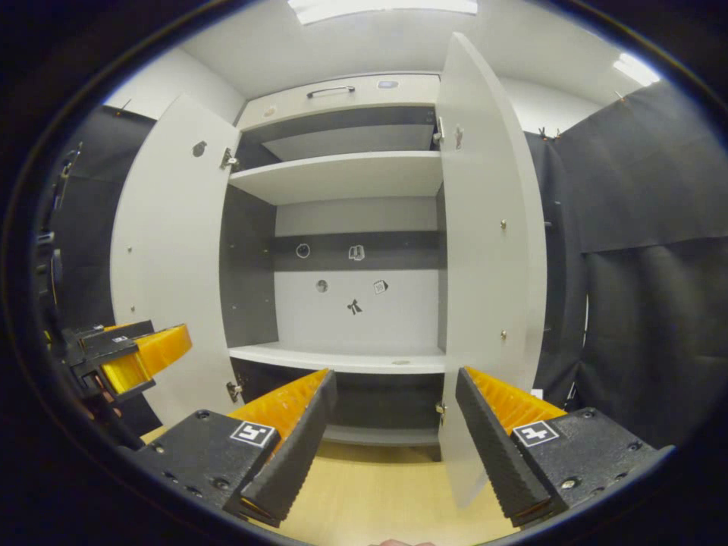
- camera-to-pixel (343, 293) distance (centimeters): 71
- estimated depth of pixel (516, 171) (centimeters): 13
- front-most of pixel (505, 170), pixel (321, 280): pixel (505, 170)
